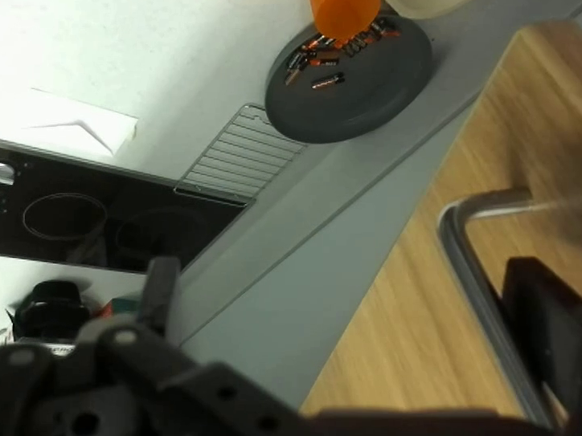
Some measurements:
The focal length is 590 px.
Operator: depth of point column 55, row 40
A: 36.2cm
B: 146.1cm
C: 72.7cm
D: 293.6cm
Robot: C
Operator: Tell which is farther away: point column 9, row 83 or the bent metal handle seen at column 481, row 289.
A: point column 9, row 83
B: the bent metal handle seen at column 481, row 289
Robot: A
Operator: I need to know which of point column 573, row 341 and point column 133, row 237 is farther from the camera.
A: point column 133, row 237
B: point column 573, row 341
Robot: A
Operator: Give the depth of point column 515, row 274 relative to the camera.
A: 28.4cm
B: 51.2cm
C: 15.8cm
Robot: C
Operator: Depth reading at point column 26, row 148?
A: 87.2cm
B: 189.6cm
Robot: A
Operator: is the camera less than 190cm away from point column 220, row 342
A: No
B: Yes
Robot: B
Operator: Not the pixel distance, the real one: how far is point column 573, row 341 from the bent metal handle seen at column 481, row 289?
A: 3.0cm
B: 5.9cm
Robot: A
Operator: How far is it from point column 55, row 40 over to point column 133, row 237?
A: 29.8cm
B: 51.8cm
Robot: B
